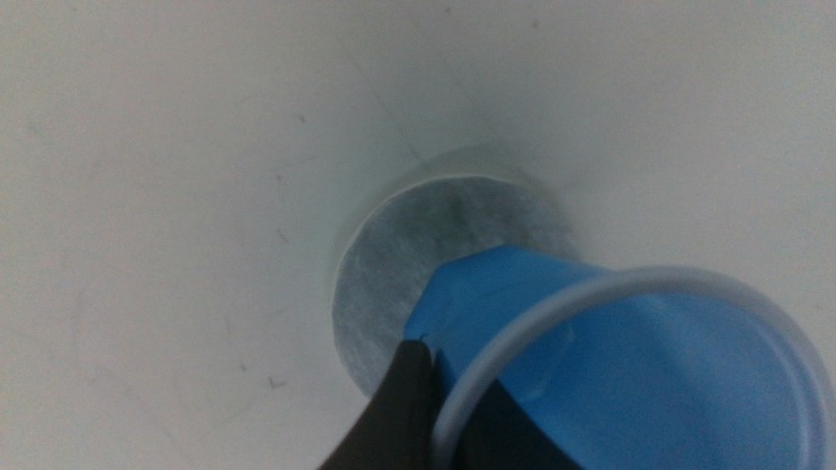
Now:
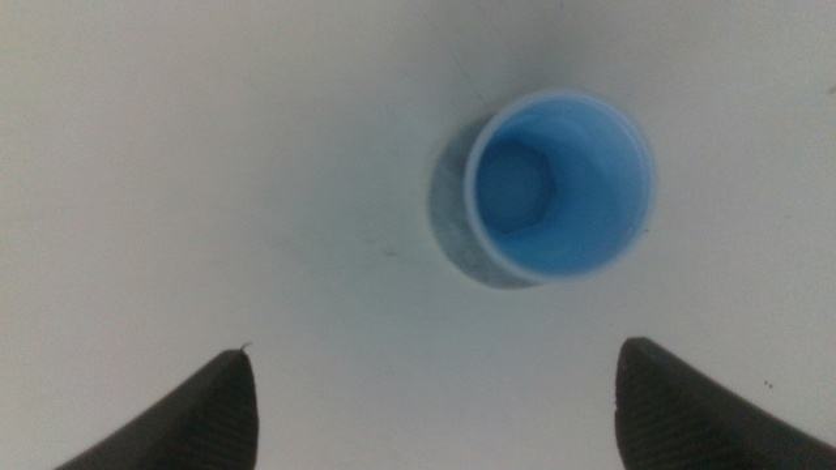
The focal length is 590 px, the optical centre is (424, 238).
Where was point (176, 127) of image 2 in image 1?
out of view
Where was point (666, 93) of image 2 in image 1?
[672, 142]
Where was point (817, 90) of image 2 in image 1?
out of view
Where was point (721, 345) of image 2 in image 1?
out of view
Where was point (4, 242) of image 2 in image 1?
out of view
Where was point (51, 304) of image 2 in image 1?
out of view
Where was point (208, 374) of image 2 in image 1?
on the gripper
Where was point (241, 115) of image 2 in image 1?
out of view
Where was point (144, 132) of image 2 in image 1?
out of view
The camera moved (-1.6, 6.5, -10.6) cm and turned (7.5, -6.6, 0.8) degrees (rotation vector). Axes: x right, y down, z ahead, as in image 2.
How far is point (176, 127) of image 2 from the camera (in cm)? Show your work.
In image 1: out of view, so can't triangulate
Depth ≈ 27.9 cm
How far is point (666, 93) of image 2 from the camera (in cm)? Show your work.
In image 1: (672, 142)
Lens distortion: small
Corrected for the turn = (672, 142) rotated by (-7.5, 6.6, -0.8) degrees = (752, 213)
Parallax in y = 213 − 93 = 120 px
Pixels from centre = 213 − 238 = -25 px
Depth = (focal length × move down − pixels from centre × move ahead) / parallax = (590 × 6.5 − (-25) × (-10.6)) / 120 = (3835 − 265) / 120 = 3570 / 120 = 29.8 cm
